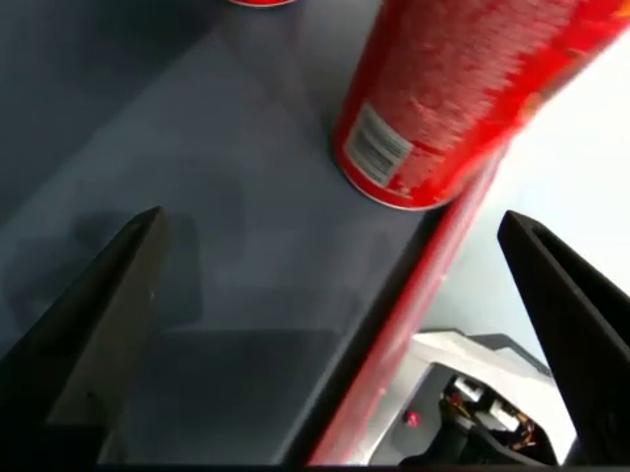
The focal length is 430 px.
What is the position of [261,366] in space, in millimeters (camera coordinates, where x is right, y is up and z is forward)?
(-21, -51, 167)

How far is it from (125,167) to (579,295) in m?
0.17

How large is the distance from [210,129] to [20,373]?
15.0 cm

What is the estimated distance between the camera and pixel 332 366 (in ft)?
0.56

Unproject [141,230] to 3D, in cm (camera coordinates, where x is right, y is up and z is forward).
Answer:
(-4.5, 0.1, 11.0)

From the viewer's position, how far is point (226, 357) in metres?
0.17

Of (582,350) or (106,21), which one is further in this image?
(106,21)

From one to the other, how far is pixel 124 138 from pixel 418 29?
13.8cm

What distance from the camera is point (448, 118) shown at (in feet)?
0.45

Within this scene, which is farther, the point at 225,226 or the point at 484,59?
the point at 225,226

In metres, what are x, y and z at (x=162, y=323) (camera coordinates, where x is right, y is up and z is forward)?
(-0.060, -0.034, 0.167)

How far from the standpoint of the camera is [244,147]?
0.20 metres

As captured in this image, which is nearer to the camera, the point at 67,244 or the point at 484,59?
the point at 484,59

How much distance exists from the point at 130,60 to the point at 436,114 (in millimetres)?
155

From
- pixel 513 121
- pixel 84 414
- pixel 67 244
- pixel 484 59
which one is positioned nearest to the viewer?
pixel 84 414

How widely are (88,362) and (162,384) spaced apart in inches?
3.52

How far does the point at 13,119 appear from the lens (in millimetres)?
189

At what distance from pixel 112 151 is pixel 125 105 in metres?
0.03

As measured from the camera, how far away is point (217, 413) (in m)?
0.16

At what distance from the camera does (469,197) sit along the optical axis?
0.22 metres

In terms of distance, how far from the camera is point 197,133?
0.20 metres

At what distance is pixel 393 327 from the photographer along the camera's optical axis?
0.605ft

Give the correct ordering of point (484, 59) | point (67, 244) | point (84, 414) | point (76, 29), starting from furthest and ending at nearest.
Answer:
point (76, 29) > point (67, 244) > point (484, 59) > point (84, 414)
